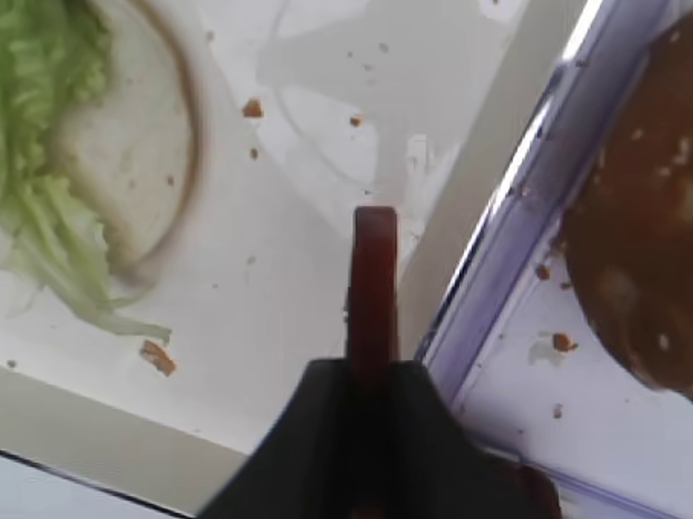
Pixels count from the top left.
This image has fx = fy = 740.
[request] Find which of the meat patty at 374,286 and point 550,135 lies farther from the camera.
[reply] Point 550,135.
[request] Check which of point 618,156 and point 60,202 is farther from the camera.
[reply] Point 60,202.
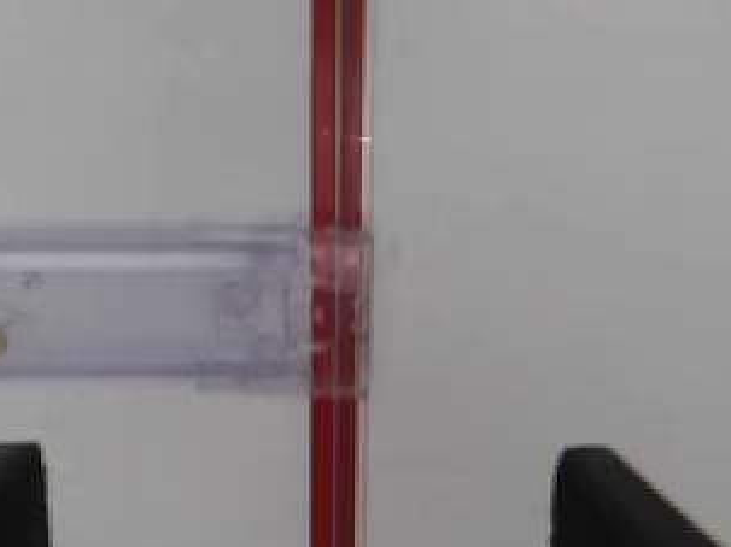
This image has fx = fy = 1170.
[request] Find which of point 524,401 and the red strip at 341,34 lies farther from the camera.
[reply] Point 524,401.
